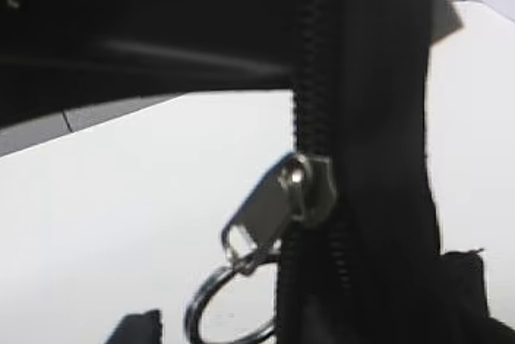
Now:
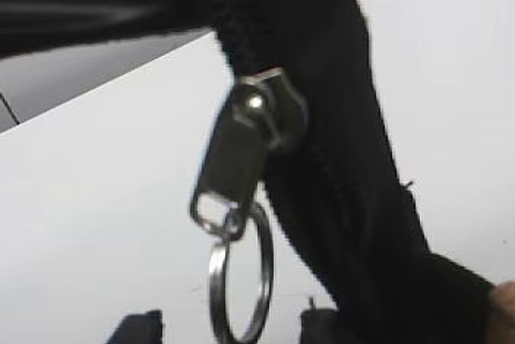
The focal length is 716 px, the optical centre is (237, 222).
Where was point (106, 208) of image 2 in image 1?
[150, 226]
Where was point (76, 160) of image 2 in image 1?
[126, 176]
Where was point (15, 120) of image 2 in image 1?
[69, 128]
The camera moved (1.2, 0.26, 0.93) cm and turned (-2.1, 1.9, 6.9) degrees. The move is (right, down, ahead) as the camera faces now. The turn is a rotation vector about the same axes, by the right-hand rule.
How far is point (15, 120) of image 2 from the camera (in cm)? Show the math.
Match in image 1: (69, 128)
Lens distortion: small
Corrected for the turn = (69, 128) rotated by (2.1, -1.9, -6.9) degrees = (31, 123)
Disparity in x = 31 - 15 = 16 px
Pixels from centre = 31 - 237 = -206 px
Depth = (focal length * move right - pixels from centre * move ahead) / disparity = (716 * 1.2 - (-206) * 0.93) / 16 = (859.2 - (-191.58)) / 16 = 1050.78 / 16 = 65.7 cm
